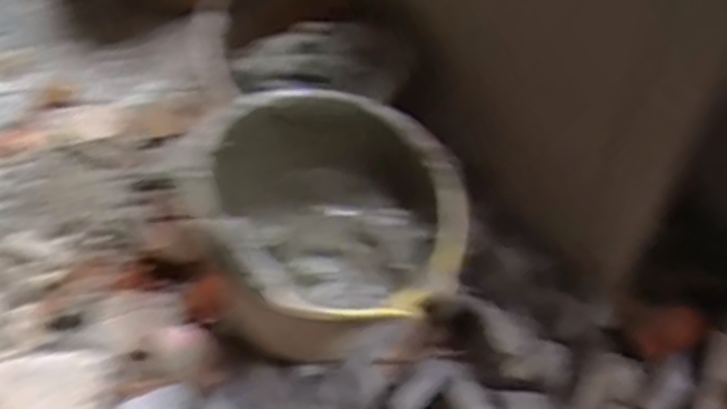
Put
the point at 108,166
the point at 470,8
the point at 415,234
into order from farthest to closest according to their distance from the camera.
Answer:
the point at 108,166 → the point at 470,8 → the point at 415,234

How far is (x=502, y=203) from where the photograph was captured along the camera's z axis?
0.983 metres

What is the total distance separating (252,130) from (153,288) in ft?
0.880

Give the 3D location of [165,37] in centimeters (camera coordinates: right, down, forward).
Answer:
(-33.4, -28.0, 126.5)

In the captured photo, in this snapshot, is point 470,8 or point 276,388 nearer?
point 276,388

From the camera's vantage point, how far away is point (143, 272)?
95.5cm

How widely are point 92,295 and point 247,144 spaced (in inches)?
11.81

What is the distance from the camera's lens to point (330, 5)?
3.688 ft

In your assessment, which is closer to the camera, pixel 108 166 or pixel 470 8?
pixel 470 8

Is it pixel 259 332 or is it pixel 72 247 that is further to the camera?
pixel 72 247

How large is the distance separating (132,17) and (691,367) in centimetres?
104.2

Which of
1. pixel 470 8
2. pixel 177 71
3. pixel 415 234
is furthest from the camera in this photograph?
pixel 177 71

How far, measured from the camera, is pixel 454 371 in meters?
0.820

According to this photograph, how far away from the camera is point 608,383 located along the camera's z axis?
800 millimetres

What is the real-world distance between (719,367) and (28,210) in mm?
871

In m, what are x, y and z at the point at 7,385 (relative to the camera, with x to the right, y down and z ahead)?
(-0.367, 0.187, 0.774)

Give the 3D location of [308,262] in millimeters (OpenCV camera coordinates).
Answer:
(-58, 61, 792)

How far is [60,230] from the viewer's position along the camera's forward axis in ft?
3.297

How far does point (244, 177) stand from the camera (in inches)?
32.54

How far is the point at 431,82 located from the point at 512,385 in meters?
0.449

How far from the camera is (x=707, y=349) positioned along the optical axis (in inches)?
30.15

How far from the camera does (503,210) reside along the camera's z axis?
3.254 ft

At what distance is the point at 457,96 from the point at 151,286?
47.9 centimetres
